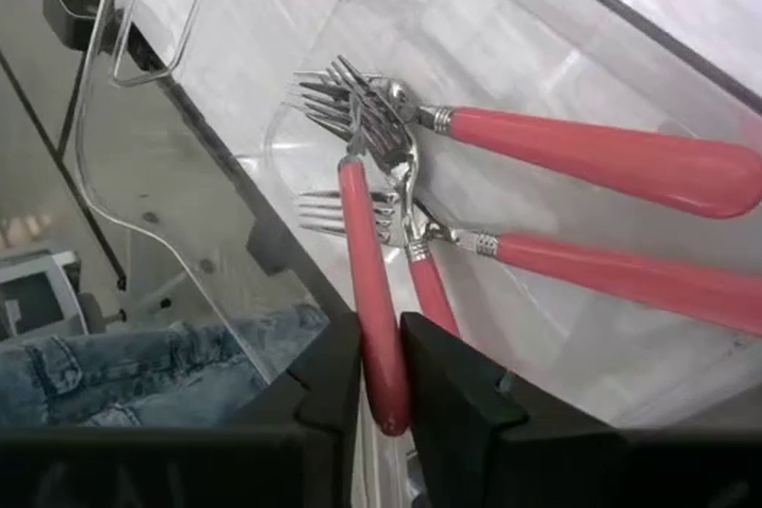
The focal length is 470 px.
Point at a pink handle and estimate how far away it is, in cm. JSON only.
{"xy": [704, 176], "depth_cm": 13.4}
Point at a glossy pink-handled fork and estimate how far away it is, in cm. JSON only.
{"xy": [382, 353], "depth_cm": 9.4}
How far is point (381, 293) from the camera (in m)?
0.103
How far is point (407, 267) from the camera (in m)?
0.241
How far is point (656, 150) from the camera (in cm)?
14.3
